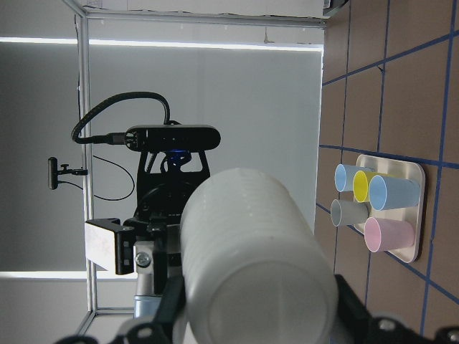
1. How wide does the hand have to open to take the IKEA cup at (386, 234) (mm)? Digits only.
64
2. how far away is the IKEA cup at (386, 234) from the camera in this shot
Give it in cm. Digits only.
69.3
